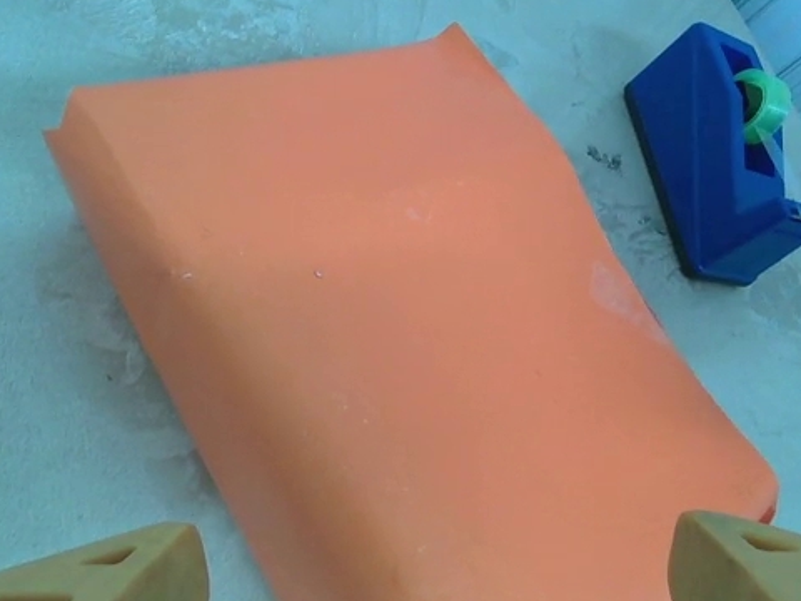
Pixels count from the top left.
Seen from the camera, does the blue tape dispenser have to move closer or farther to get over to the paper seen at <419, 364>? Closer
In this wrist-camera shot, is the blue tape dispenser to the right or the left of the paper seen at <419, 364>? Right
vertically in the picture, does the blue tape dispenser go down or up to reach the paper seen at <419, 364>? Down
